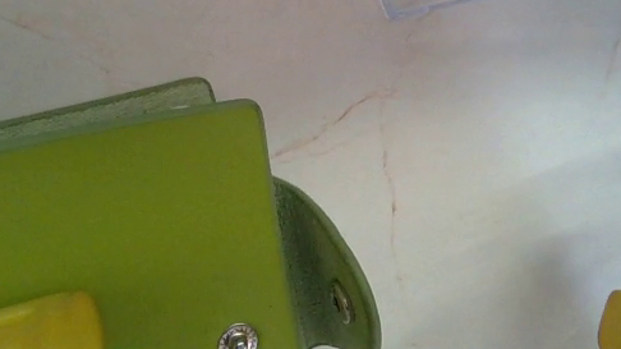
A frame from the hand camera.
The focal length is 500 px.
Give the up/down error between the gripper's forward axis and the folded olive card holder at (123, 234), measured in the wrist camera view. Answer: up 0.017 m
Before grasping the folded olive card holder at (123, 234), should you move the gripper right? True or false? Answer: false
